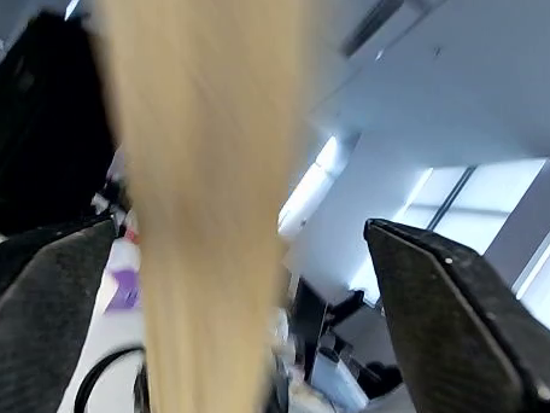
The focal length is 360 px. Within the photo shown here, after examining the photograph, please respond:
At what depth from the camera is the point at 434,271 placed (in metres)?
0.068

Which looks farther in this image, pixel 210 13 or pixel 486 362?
pixel 210 13

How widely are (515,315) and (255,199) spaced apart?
59 mm

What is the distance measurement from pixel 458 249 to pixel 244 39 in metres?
0.064

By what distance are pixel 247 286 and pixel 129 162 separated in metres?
0.048

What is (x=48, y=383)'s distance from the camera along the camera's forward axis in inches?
2.60

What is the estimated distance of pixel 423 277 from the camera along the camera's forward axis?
2.80 inches

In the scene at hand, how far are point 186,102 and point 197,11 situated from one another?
20 millimetres

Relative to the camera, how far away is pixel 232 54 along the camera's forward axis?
84mm

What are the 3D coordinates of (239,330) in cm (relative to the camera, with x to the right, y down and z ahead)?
(-1.1, 3.7, 10.8)

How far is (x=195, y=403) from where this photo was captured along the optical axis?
0.118 meters

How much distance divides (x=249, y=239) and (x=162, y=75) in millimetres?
47

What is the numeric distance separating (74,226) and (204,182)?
32 millimetres

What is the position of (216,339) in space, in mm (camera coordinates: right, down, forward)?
(-18, 40, 108)

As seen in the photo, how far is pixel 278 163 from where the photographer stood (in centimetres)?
9.4

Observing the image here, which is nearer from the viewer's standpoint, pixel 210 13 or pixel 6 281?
pixel 6 281

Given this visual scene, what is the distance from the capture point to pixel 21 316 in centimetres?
5.8

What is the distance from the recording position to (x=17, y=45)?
27.22 inches

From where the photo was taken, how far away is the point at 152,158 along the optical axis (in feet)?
0.307

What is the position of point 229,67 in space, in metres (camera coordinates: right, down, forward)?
(-0.011, -0.033, 0.085)
